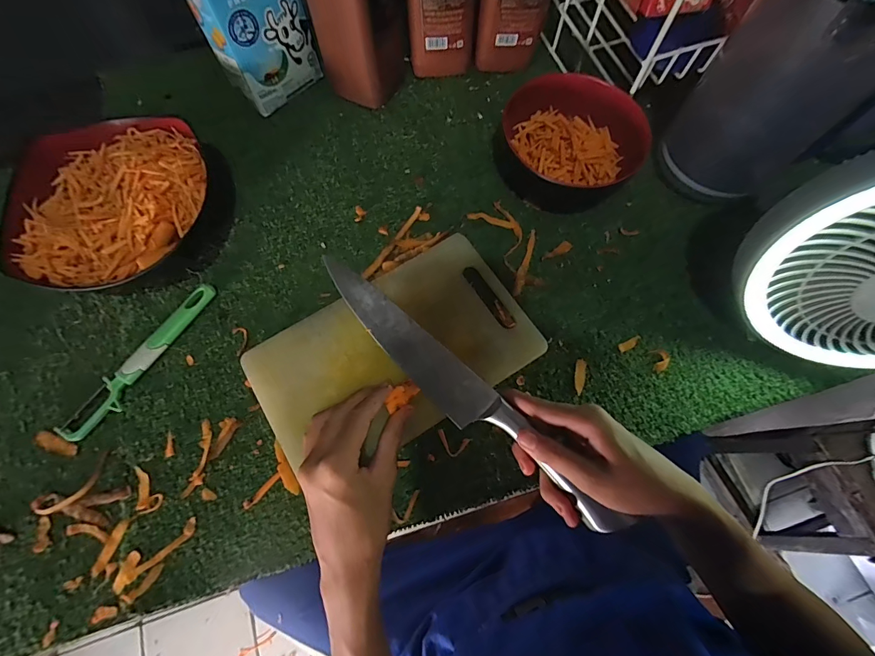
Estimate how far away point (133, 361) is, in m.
0.365
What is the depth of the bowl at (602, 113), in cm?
41.9
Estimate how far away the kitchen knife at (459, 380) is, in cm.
33.1
